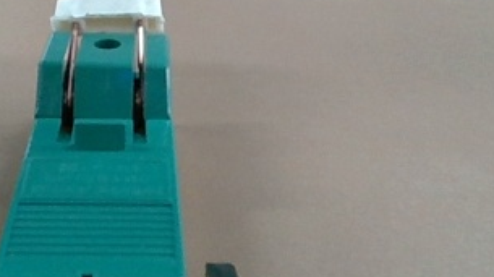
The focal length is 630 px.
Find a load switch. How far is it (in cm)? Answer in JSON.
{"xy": [89, 209], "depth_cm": 15.6}
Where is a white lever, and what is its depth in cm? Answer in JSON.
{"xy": [106, 0], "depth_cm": 22.4}
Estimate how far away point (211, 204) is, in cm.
20.9
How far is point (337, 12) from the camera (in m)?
0.391
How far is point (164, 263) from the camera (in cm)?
14.1
